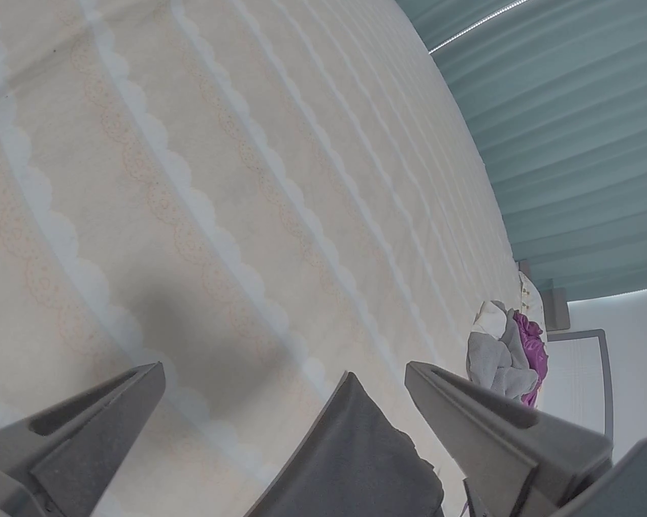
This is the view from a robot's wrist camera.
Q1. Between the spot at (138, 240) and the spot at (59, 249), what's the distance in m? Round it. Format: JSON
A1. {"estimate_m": 0.04}

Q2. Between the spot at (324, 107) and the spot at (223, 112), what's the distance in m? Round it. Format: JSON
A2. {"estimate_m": 0.13}

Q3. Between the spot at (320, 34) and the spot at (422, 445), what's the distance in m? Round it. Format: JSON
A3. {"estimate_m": 0.57}

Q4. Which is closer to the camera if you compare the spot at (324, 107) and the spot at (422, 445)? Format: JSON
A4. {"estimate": "spot at (324, 107)"}

